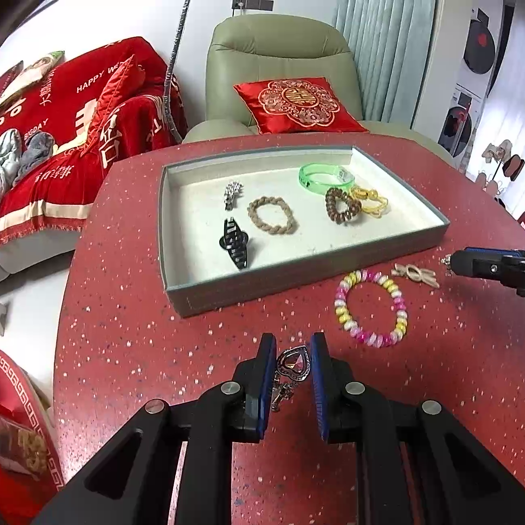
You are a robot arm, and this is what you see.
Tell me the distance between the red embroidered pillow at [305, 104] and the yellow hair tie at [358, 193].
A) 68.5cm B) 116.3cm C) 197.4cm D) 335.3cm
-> A)
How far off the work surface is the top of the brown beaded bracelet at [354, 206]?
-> 2.8cm
